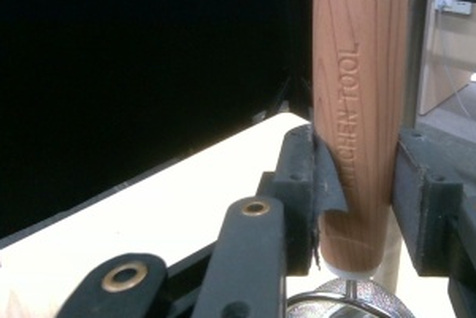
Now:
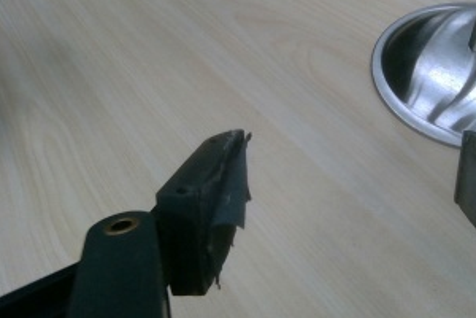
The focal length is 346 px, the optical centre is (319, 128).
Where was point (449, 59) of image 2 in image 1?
out of view
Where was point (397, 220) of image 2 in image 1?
out of view
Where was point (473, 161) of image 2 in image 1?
on the gripper
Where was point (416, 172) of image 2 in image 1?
out of view
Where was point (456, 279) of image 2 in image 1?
out of view
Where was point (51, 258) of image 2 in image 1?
out of view
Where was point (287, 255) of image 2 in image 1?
out of view
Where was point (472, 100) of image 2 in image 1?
out of view
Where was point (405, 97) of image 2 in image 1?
out of view
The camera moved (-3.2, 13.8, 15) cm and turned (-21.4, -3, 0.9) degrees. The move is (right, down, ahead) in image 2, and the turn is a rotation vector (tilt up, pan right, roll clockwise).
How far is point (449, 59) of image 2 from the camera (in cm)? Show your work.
Match in image 1: out of view, so can't triangulate
Depth by eye ≈ 24.4 cm
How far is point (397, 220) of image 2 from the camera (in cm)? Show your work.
Match in image 1: out of view, so can't triangulate
Depth by eye ≈ 19.0 cm
